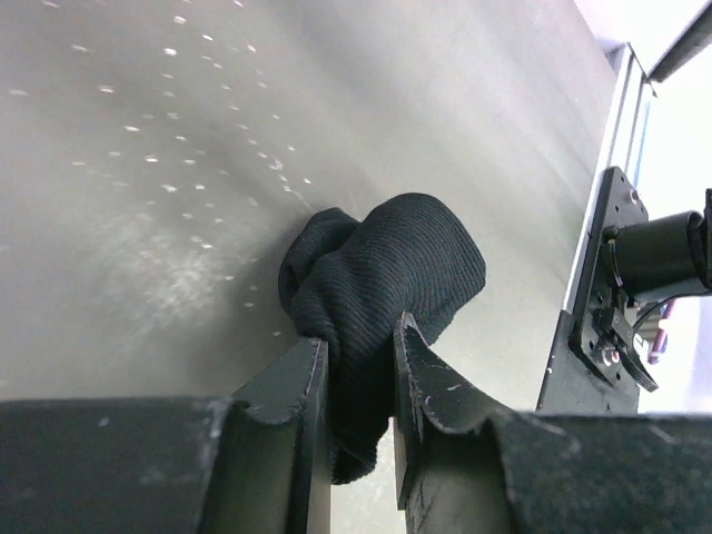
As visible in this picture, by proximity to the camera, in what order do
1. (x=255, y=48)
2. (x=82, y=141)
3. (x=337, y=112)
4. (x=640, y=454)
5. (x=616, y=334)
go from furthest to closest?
(x=616, y=334)
(x=337, y=112)
(x=255, y=48)
(x=82, y=141)
(x=640, y=454)

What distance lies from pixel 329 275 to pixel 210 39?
0.12 meters

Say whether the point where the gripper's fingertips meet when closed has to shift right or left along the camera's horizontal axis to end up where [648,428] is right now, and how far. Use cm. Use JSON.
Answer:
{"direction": "right", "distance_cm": 2.1}

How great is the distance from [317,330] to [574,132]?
353 millimetres

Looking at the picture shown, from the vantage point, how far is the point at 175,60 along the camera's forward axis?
16.6 cm

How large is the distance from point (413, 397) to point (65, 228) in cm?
12.1

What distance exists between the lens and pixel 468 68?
0.29m

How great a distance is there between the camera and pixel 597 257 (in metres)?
0.34

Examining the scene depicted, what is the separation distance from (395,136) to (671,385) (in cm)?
35.7

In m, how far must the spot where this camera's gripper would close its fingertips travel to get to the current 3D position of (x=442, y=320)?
0.03

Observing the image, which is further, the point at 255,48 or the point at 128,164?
the point at 255,48

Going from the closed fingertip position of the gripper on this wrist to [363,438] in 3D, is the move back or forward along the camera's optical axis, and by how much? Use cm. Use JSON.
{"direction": "back", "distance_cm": 2.9}

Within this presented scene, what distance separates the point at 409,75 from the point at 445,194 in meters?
0.07

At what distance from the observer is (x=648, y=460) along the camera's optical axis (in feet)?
0.10

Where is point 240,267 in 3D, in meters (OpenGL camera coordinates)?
(-0.047, 0.000, -0.168)

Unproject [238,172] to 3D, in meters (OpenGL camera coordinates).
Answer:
(-0.049, 0.038, -0.174)

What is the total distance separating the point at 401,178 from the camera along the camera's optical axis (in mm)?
232

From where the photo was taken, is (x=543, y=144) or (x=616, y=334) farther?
(x=543, y=144)

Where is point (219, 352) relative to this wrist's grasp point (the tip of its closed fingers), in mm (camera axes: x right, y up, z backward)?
(-52, -11, -8)

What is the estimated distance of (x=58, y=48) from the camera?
0.467 ft

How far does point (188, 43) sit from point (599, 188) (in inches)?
14.00

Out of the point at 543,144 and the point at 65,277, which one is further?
the point at 543,144

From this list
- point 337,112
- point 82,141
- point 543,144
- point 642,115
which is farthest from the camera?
point 642,115

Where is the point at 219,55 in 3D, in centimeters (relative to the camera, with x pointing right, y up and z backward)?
(-5.9, 8.8, -17.9)

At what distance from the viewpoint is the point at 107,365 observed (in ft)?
0.44

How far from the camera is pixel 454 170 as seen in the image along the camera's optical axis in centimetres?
26.3

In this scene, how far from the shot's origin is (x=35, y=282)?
5.01 inches
